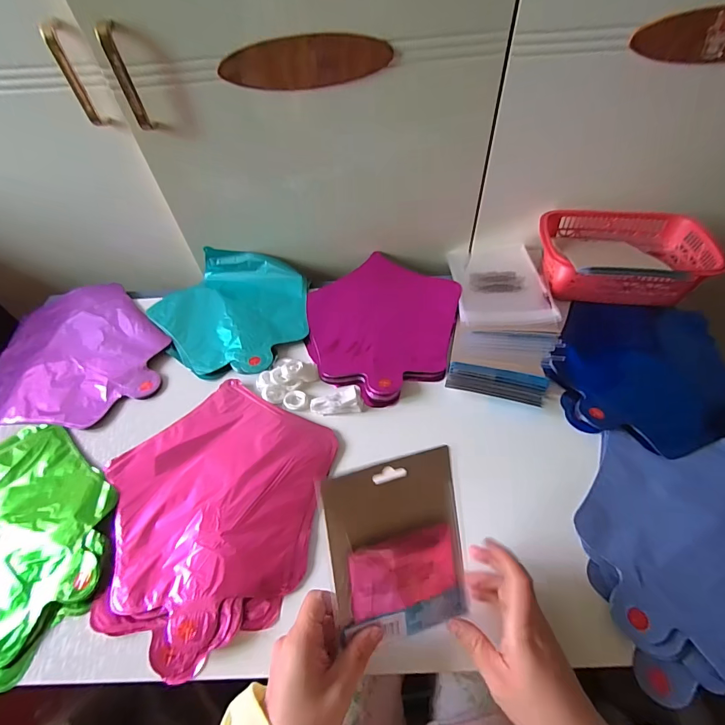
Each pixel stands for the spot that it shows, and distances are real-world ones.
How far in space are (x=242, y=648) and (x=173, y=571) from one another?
9.6 centimetres

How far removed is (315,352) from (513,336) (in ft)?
0.886

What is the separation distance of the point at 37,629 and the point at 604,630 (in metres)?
0.507

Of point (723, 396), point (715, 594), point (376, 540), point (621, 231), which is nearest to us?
point (376, 540)

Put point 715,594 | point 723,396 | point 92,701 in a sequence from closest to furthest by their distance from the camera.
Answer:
point 715,594, point 723,396, point 92,701

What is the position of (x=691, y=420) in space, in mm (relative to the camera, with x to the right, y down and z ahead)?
(415, 73, 491)

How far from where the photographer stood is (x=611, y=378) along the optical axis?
1.839ft

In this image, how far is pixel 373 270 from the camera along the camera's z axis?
0.624 m

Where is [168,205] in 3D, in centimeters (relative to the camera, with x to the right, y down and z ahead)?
(-29.2, -23.6, 58.5)

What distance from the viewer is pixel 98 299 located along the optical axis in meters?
0.636

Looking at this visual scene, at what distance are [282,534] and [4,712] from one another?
2.162 ft

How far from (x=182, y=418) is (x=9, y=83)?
3.614 feet

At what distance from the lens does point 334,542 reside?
0.292 m

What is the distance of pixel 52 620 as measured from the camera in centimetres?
36.1

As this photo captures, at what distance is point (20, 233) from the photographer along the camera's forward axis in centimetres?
94.3

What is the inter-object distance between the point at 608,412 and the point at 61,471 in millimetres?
636

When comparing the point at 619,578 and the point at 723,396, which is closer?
the point at 619,578

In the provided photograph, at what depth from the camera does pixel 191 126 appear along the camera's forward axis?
51.0 cm

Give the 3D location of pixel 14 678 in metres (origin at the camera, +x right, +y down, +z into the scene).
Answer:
(-0.303, 0.276, 0.339)

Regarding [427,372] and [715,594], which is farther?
[427,372]

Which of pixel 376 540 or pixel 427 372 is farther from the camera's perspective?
pixel 427 372

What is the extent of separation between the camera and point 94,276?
1140mm

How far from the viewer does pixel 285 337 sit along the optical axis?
1.798 ft
